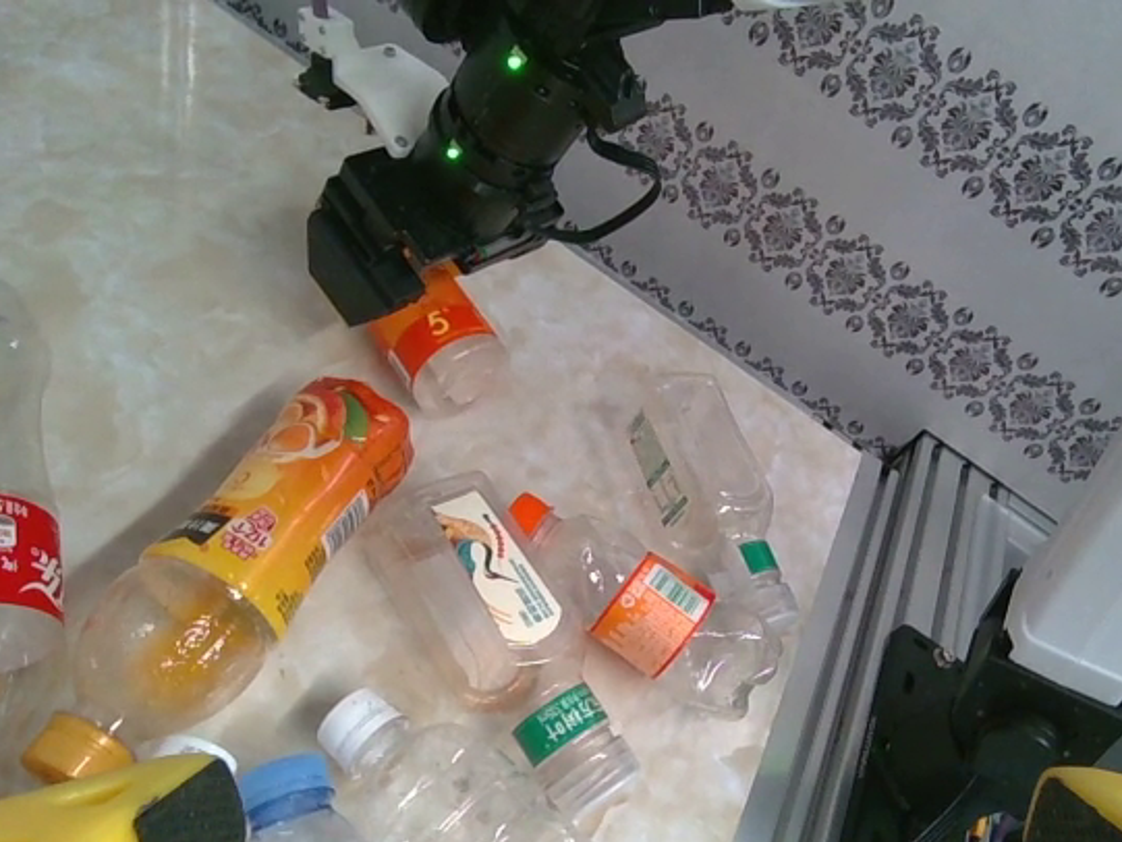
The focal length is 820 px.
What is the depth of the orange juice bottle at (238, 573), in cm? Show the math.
Real span ~ 20.1 cm
Opposite edges: (40, 777), (399, 409)
Span in pixels = sqrt((399 - 40)**2 + (777 - 409)**2) = 514 px
Distance = focal length * real span / span in pixels = 820 * 20.1 / 514 = 32.1 cm
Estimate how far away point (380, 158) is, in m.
0.377
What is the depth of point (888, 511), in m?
0.624
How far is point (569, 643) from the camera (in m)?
0.366
